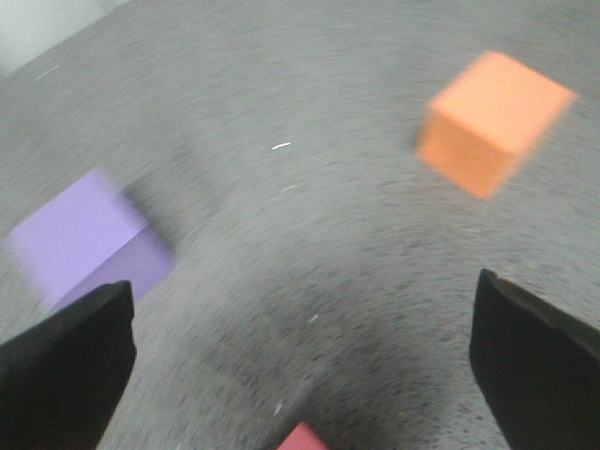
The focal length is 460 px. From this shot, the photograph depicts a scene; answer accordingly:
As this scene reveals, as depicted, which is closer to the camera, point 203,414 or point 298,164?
point 203,414

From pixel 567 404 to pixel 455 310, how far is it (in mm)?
229

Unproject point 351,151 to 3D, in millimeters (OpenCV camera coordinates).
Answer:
(39, -41, 356)

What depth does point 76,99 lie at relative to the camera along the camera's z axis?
1.366 ft

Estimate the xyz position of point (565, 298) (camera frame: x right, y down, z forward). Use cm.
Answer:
(16.3, 5.8, 28.6)

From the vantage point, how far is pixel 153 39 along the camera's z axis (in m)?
0.443

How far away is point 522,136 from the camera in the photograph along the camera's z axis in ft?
0.902

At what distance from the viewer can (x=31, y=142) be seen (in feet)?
1.305

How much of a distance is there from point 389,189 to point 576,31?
0.219m

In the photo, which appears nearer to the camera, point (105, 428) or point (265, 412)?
point (105, 428)

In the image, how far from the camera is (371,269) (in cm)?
30.9

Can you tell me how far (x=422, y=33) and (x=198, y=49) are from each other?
8.02 inches

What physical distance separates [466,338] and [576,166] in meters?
0.151

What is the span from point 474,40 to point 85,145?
0.341 meters

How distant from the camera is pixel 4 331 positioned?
1.042ft

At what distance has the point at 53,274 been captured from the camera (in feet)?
0.875

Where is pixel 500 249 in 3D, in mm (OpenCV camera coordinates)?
(131, 30, 305)

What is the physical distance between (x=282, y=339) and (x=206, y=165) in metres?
0.151

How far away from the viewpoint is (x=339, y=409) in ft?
0.887

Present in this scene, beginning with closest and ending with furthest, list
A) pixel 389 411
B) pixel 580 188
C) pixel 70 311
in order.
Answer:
pixel 70 311
pixel 389 411
pixel 580 188

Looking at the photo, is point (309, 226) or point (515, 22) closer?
point (309, 226)

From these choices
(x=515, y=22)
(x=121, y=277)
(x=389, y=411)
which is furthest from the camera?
(x=515, y=22)

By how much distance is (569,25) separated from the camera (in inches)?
15.38
